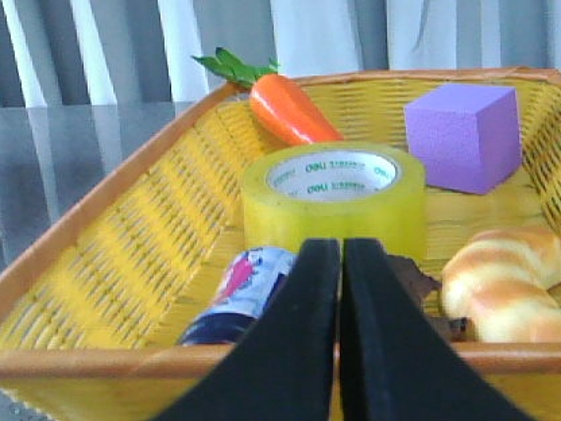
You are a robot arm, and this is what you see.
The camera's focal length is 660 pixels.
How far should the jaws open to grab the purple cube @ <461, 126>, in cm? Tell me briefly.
Edge to edge, the purple cube @ <461, 126> spans 8.2 cm.
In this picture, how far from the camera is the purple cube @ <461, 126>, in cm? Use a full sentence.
The purple cube @ <461, 126> lies at roughly 45.6 cm from the camera.
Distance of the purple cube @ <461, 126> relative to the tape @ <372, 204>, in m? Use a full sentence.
The actual distance between the tape @ <372, 204> and the purple cube @ <461, 126> is close to 0.128 m.
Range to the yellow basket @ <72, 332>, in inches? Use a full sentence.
The distance between the lens and the yellow basket @ <72, 332> is 11.8 in.
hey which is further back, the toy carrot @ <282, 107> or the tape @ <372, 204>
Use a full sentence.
Of the two, the toy carrot @ <282, 107> and the tape @ <372, 204>, the farther is the toy carrot.
